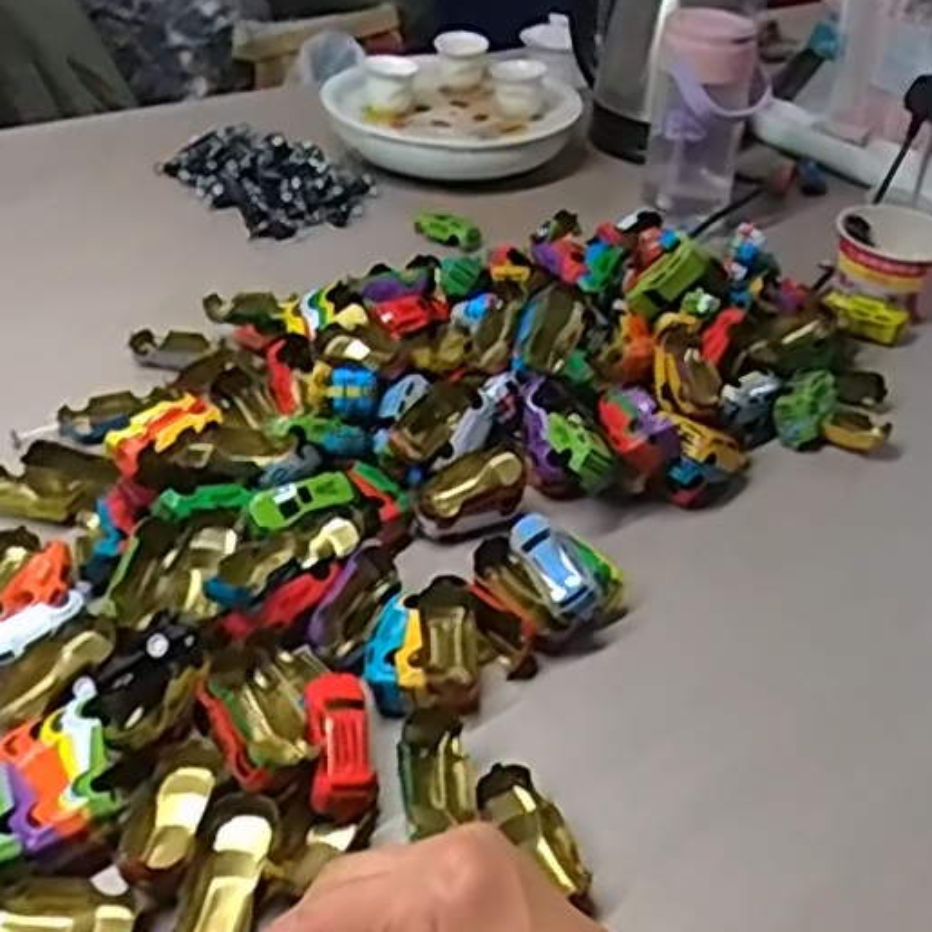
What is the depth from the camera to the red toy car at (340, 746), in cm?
48.3
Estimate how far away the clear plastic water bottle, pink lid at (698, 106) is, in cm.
94.0
